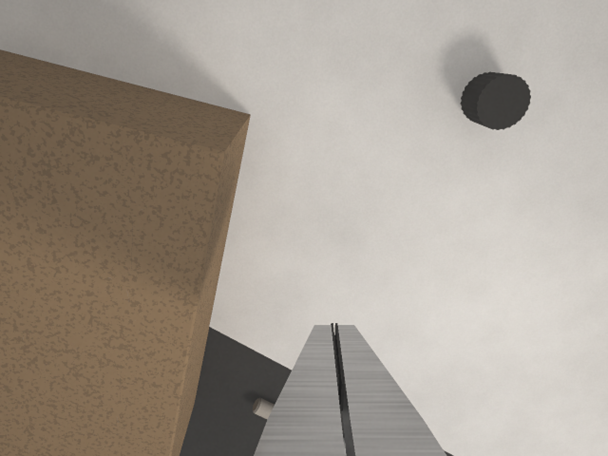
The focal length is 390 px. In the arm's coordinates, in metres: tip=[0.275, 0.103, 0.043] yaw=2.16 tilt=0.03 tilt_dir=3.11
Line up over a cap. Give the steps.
Cap: at (496, 100)
Going straight down, the gripper lands at: (321, 244)
Offset right in the picture ≈ 0.064 m
Offset up in the picture ≈ 0.068 m
Picture right, in the arm's axes = (cos(yaw), sin(yaw)) = (cos(2.16), sin(2.16)) = (-0.556, 0.831)
Picture up, in the arm's axes = (-sin(yaw), cos(yaw)) = (-0.831, -0.556)
Move = offset right * picture right + offset up * picture up = 0.064 * (-0.556, 0.831) + 0.068 * (-0.831, -0.556) = (-0.092, 0.015) m
Target = tip + move = (0.275, 0.103) + (-0.092, 0.015) = (0.183, 0.118) m
Length of the move = sqrt((-0.092)^2 + 0.015^2) = 0.093 m
Already lined up (within 0.02 m)? 0.093 >= 0.02, so no
